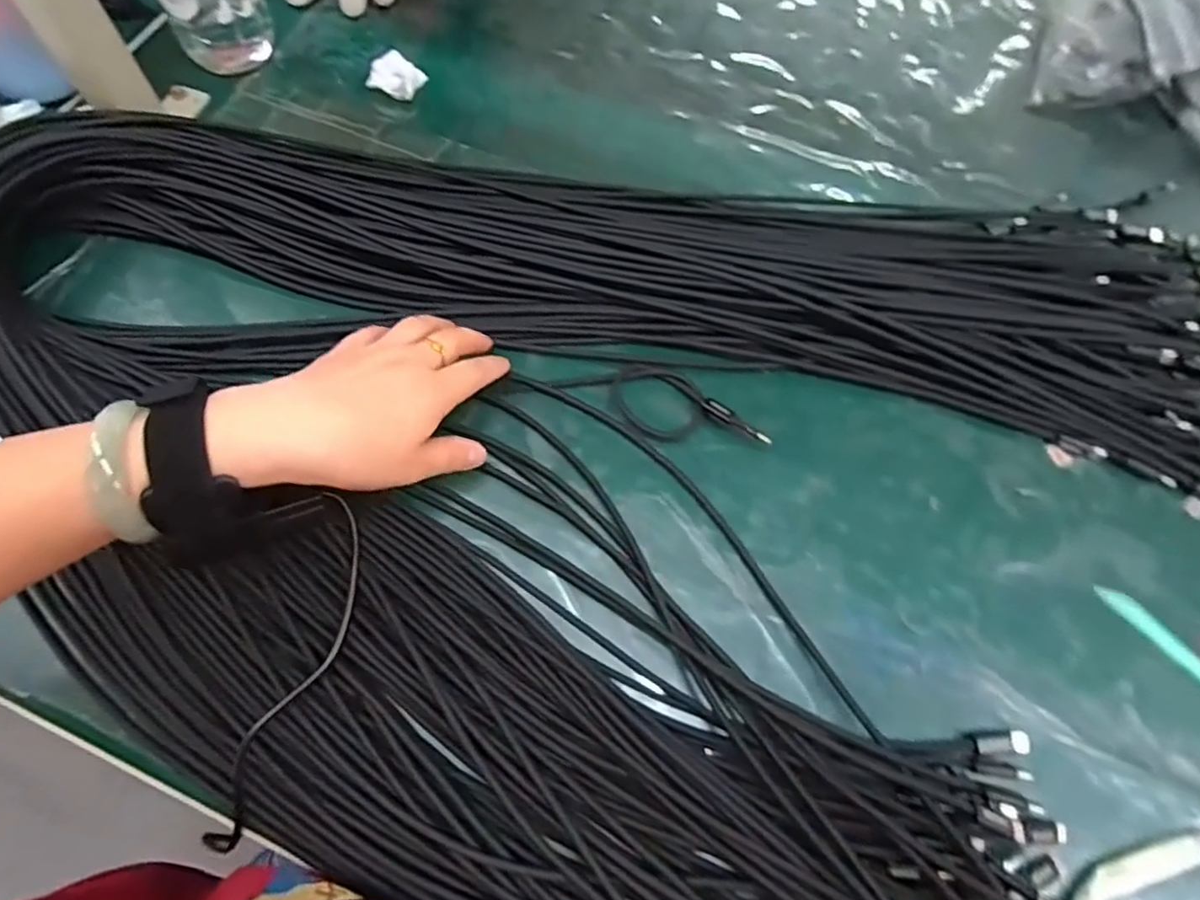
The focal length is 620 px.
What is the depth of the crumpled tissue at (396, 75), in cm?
49.0
